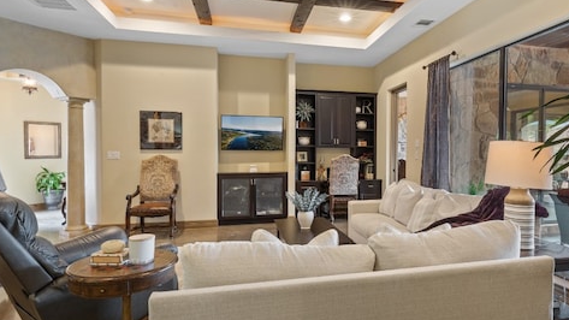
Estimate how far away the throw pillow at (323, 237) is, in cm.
171.1
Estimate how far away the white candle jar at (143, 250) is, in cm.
176.8
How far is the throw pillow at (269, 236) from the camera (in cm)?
171.9
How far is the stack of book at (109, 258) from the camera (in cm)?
173.6
